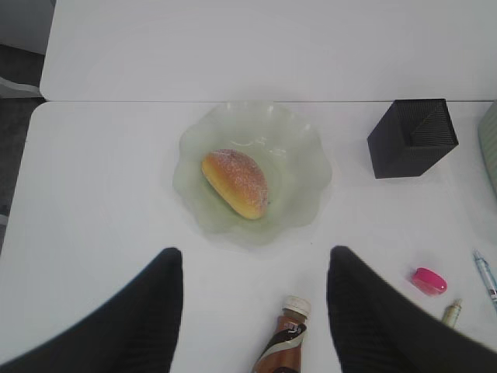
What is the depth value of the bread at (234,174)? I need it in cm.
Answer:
51.0 centimetres
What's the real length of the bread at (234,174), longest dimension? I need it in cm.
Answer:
11.0 centimetres
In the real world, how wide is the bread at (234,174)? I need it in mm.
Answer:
66 millimetres
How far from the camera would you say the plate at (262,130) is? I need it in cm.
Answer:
58.9 centimetres
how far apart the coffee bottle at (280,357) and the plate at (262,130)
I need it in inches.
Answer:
12.4 inches
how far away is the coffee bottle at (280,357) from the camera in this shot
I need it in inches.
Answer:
17.4 inches
